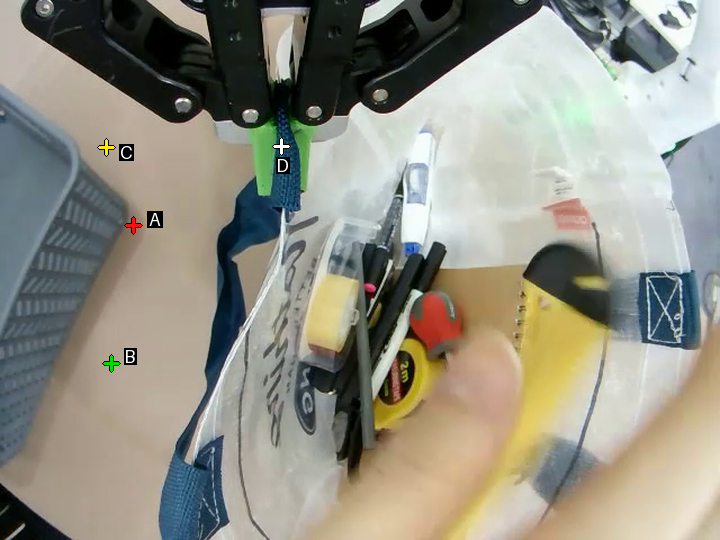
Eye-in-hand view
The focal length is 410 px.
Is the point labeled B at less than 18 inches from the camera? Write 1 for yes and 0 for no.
1
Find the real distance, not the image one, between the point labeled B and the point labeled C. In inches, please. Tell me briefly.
Somewhere around 7.6 inches.
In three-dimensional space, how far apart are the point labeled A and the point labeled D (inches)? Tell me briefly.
Roughly 10.4 inches.
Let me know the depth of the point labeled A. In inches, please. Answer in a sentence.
I'd estimate 12.4 inches.
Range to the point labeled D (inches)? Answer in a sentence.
I'd estimate 4.7 inches.
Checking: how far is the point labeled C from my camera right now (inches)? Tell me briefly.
Depth: 12.2 inches.
